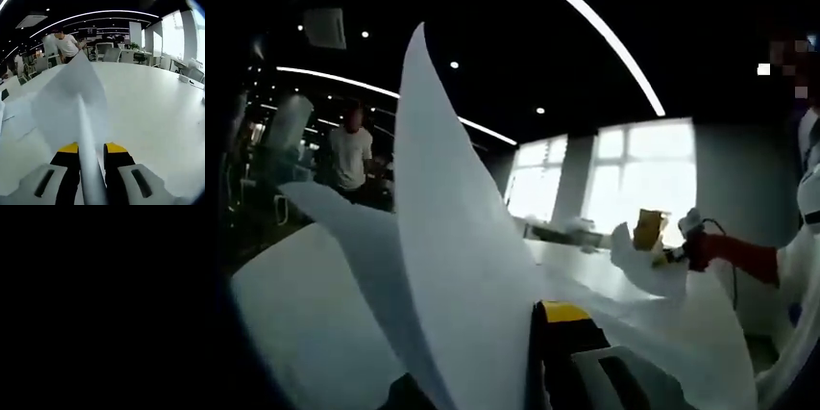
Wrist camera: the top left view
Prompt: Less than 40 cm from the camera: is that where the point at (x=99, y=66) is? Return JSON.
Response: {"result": false}

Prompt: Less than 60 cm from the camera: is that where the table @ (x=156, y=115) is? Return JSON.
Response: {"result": true}

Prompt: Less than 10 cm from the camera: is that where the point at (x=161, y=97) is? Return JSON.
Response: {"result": false}

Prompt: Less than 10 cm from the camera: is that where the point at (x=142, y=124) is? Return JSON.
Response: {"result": false}

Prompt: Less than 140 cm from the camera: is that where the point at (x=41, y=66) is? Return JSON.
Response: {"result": false}

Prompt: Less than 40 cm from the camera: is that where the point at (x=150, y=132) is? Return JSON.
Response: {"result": true}

